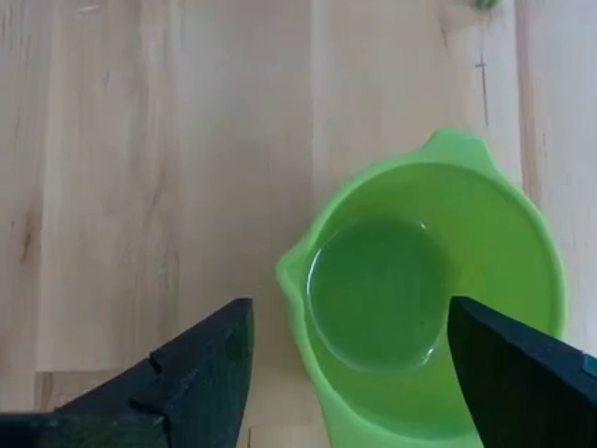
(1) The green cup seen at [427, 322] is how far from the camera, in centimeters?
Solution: 16.8
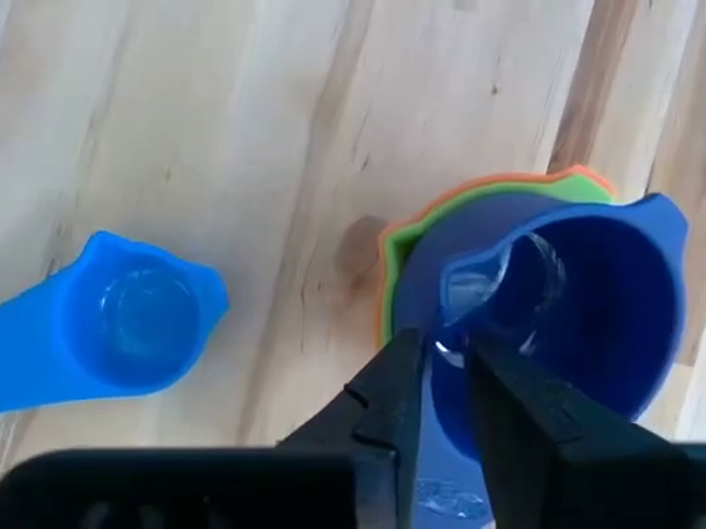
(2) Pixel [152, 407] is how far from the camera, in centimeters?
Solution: 19.9
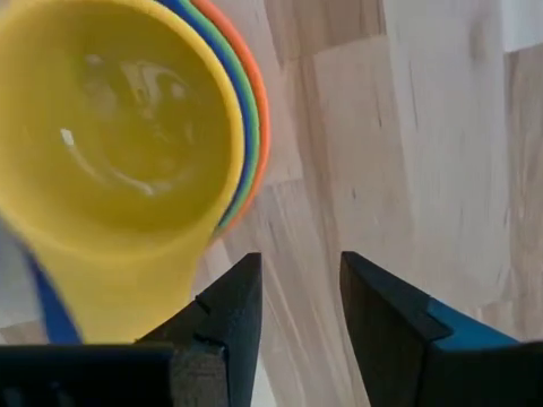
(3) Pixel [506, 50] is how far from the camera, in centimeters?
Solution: 14.5
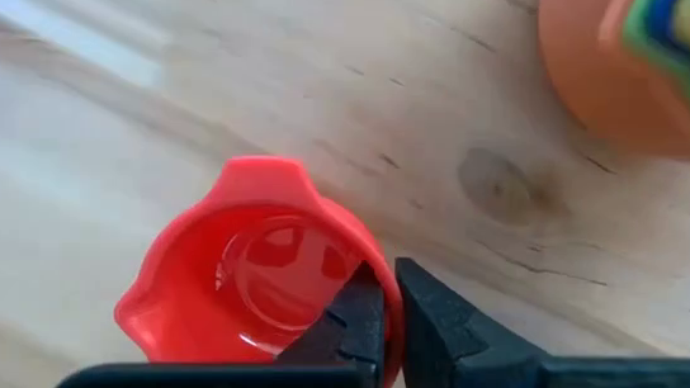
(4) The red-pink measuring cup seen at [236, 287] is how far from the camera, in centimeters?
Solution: 11.8
